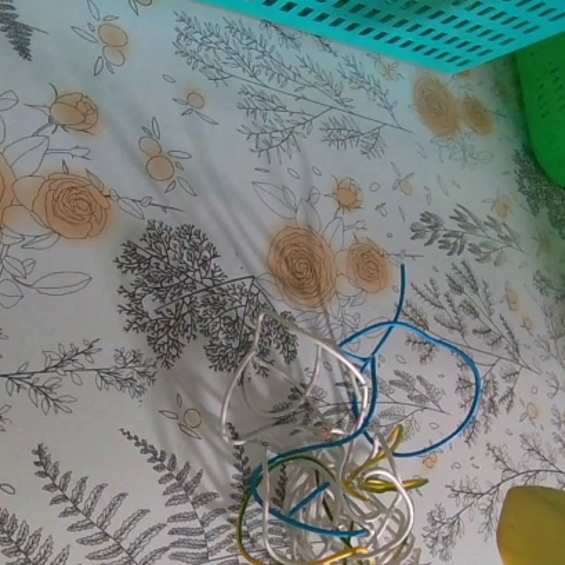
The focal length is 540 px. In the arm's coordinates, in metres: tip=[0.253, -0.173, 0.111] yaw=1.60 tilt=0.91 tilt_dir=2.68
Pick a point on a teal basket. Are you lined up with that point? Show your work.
Teal basket: pixel (445, 31)
Going straight down, the gripper lands at: (74, 512)
Offset right in the image ≈ 0.170 m
Offset up in the image ≈ 0.240 m
Image right, in the arm's axes = (cos(yaw), sin(yaw)) = (cos(1.60), sin(1.60)) = (-0.029, 1.000)
Image up, in the arm's axes = (-sin(yaw), cos(yaw)) = (-1.000, -0.029)
Move = offset right × image right + offset up × image up = 0.170 × (-0.029, 1.000) + 0.240 × (-1.000, -0.029) = (-0.245, 0.163) m
Goal = tip + move = (0.253, -0.173) + (-0.245, 0.163) = (0.008, -0.010) m
Distance to move = √((-0.245)² + 0.163²) = 0.294 m
Lined up (within 0.02 m)? 0.294 ≥ 0.02, so no
